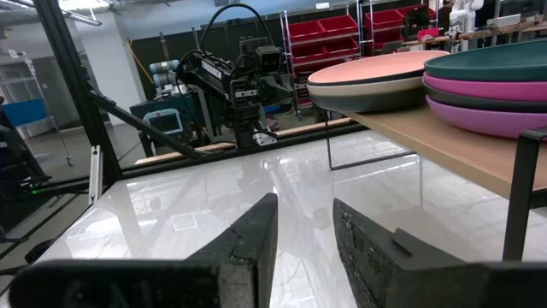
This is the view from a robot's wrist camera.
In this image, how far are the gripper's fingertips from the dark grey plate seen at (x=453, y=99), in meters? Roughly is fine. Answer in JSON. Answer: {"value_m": 0.18}
